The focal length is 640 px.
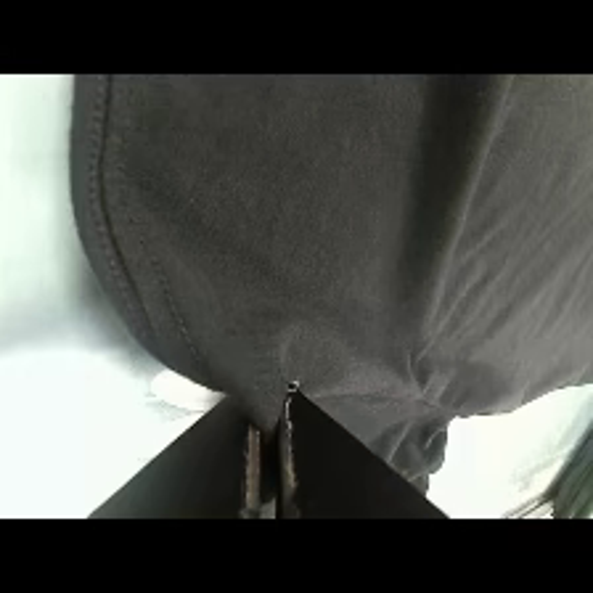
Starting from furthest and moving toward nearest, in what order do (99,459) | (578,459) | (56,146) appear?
(578,459), (99,459), (56,146)

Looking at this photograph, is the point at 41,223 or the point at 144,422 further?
the point at 144,422

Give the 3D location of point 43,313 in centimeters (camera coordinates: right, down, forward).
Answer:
(-5.2, 0.2, 14.3)

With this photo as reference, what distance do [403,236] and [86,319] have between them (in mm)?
121

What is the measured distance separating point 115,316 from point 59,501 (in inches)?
2.30

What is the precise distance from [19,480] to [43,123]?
0.092m

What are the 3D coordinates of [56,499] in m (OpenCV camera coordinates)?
(-0.060, 0.053, 0.175)

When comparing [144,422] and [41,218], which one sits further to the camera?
[144,422]

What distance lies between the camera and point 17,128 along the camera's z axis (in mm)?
120

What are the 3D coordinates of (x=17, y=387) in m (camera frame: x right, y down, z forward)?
(-0.061, 0.019, 0.149)

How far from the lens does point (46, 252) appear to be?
136 millimetres

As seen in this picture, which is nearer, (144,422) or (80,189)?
(80,189)

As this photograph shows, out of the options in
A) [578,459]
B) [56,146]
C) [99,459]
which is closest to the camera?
[56,146]

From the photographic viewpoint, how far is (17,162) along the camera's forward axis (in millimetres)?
123

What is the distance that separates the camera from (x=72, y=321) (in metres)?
0.149

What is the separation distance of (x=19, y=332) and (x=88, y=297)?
0.056 ft

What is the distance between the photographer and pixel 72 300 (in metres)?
0.146

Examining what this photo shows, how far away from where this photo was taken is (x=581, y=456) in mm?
718

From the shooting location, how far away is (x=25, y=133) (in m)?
0.121

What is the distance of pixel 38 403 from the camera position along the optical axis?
0.155 m

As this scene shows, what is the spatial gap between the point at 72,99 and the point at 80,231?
0.092ft

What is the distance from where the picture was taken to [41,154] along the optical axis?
12.5 centimetres
